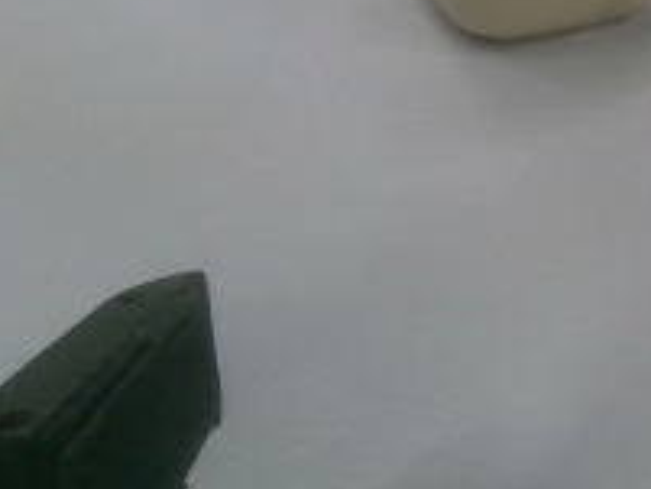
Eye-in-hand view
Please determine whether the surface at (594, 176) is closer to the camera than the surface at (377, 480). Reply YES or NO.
NO

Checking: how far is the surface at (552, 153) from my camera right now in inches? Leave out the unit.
7.8

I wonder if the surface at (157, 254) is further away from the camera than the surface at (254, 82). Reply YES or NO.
NO

